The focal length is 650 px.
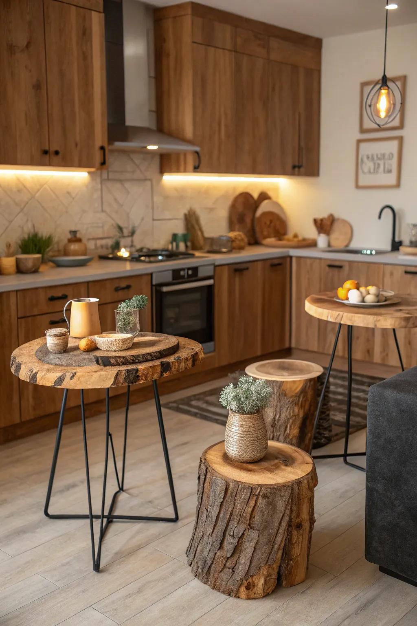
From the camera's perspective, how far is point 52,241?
4336 mm

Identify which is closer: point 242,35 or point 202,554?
point 202,554

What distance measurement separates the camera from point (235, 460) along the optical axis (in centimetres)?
231

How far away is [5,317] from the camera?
3506 mm

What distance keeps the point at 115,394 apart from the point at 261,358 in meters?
1.58

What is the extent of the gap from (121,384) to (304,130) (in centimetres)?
421

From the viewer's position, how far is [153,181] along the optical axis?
16.7 ft

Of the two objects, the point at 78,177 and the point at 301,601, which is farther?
the point at 78,177

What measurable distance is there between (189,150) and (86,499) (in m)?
2.75

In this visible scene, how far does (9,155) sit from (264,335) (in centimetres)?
248

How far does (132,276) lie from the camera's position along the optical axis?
415 cm

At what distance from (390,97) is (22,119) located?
308 cm

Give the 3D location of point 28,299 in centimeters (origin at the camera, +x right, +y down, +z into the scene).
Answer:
(-100, -8, 361)

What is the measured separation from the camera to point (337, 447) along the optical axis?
365 centimetres

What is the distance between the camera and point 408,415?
2164 millimetres

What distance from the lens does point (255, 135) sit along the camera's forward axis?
17.5 ft

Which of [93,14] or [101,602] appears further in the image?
[93,14]

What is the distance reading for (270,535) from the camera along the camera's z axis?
2178 millimetres

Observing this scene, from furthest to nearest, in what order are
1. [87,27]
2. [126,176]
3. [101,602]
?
[126,176] → [87,27] → [101,602]

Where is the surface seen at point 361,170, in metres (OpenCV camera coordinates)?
(1.31, -1.22, 5.59)

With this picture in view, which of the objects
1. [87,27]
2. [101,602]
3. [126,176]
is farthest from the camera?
[126,176]

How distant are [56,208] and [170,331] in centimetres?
115

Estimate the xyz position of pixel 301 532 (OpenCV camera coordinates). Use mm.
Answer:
(323, 757, 2250)
